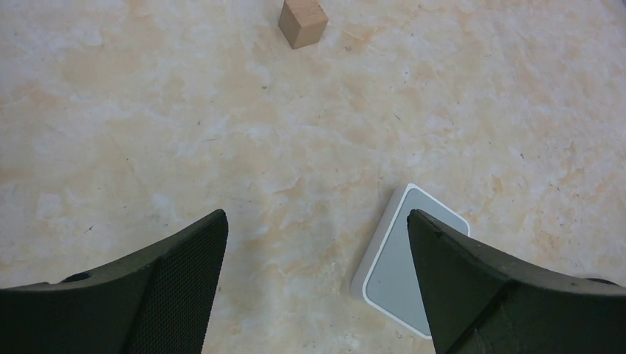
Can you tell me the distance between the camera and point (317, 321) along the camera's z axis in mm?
229

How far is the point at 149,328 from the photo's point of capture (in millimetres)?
79

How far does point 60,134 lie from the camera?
213 mm

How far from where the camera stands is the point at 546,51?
0.42m

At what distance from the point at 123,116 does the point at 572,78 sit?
0.53 metres

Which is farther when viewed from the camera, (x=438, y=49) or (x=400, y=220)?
(x=438, y=49)

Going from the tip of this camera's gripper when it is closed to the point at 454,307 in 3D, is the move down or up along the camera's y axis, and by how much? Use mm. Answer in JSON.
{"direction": "down", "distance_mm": 22}

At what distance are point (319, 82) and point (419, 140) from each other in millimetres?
111

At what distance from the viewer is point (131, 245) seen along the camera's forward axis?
207 mm

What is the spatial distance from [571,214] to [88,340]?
429 millimetres

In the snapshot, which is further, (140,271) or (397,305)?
(397,305)

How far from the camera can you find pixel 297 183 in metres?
0.26

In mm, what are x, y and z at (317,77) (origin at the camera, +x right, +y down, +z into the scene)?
(0, -91, 293)

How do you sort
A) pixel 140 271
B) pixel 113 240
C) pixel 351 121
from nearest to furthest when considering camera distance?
pixel 140 271
pixel 113 240
pixel 351 121

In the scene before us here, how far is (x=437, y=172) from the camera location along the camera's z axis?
30.4 cm

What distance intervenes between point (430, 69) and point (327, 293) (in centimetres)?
25.6

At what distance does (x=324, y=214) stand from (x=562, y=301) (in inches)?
8.00

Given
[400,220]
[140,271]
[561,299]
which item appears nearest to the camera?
[561,299]

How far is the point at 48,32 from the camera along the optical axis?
0.23 m

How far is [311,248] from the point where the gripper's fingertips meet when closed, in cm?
10.1

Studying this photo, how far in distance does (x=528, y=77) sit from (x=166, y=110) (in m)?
0.41

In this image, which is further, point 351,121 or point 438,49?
point 438,49

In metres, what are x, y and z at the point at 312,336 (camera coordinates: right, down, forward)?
(-0.004, 0.113, 0.225)

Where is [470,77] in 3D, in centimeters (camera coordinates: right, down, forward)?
(17.3, -11.3, 36.0)

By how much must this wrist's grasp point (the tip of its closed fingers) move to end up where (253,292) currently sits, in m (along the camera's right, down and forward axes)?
(-0.045, 0.061, 0.073)

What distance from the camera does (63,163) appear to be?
208 mm

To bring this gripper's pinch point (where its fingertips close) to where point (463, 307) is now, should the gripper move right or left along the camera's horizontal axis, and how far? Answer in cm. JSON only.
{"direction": "right", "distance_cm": 4.3}
